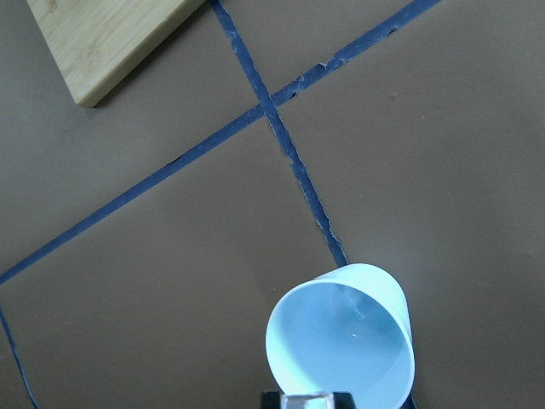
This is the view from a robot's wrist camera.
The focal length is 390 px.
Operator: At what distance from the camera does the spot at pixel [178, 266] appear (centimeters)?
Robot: 34.0 cm
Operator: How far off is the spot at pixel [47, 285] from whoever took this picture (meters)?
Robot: 0.410 m
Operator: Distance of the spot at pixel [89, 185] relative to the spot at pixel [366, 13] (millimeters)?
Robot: 282 mm
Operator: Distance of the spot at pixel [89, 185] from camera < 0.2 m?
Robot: No
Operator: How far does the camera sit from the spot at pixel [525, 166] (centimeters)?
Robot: 23.0 cm
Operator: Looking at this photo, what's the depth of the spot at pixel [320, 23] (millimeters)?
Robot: 271 mm
